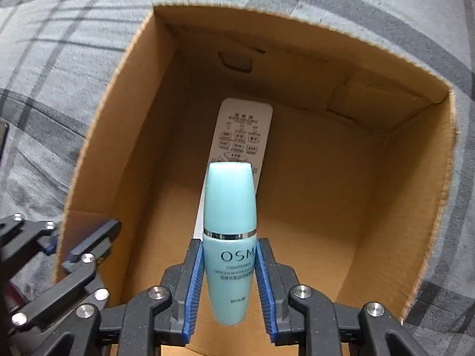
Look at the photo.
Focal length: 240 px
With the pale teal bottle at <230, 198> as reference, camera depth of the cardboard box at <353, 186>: farther.
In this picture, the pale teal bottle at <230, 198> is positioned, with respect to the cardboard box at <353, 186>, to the left.
